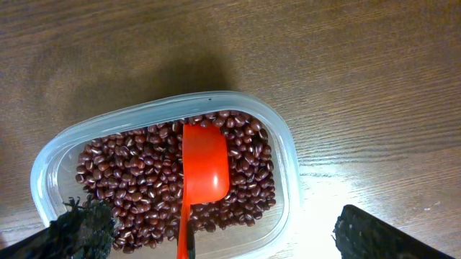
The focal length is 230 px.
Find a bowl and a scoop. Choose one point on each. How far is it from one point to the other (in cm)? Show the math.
Bowl: pixel (240, 242), depth ≈ 17.0 cm
Scoop: pixel (205, 168), depth ≈ 14.5 cm
Offset in the image plane ≈ 6.2 cm
Depth offset = 17.0 - 14.5 = 2.5 cm
Distance = √(offset in the image plane² + depth offset²) = √(6.2² + 2.5²) = 6.7 cm
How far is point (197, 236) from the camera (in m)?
0.18
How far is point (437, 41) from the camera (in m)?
0.20
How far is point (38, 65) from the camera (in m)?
0.19
